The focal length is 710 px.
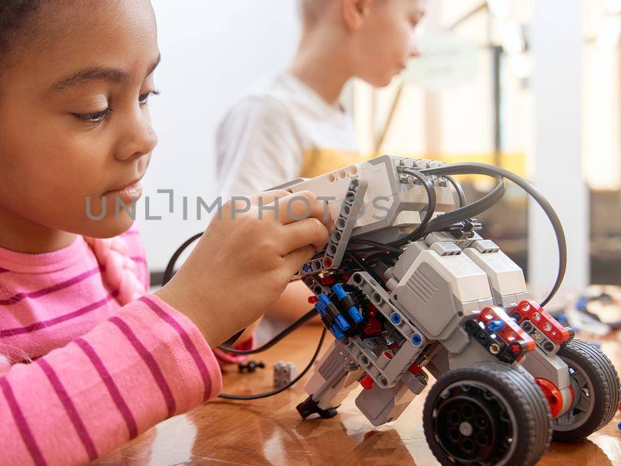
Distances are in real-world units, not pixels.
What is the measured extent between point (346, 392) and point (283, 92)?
2.63 ft

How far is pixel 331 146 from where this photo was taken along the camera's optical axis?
134cm

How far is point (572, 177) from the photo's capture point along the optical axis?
123 inches

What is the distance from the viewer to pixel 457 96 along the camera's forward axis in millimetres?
3192

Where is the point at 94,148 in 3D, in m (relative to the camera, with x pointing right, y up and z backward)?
(-0.19, 0.07, -0.60)

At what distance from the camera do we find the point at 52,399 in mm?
458

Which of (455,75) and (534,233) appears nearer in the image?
(455,75)

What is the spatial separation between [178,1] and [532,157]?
203 cm

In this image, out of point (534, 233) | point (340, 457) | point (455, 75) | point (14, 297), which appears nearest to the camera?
point (340, 457)

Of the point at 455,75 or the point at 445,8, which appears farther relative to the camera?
the point at 445,8

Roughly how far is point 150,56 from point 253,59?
1.55 metres

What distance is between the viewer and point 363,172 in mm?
596

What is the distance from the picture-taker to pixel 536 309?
0.56 meters

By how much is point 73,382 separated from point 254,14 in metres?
1.84

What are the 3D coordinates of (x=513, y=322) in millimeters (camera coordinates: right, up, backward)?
(143, -63, -526)

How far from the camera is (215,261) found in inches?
22.2

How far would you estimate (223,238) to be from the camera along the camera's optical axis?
572 millimetres

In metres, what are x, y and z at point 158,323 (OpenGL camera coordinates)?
(-0.11, -0.07, -0.51)

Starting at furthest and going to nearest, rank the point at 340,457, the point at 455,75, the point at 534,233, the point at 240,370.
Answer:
the point at 534,233, the point at 455,75, the point at 240,370, the point at 340,457

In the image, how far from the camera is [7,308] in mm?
661

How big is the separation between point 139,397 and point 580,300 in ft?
3.30

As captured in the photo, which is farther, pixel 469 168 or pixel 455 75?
pixel 455 75
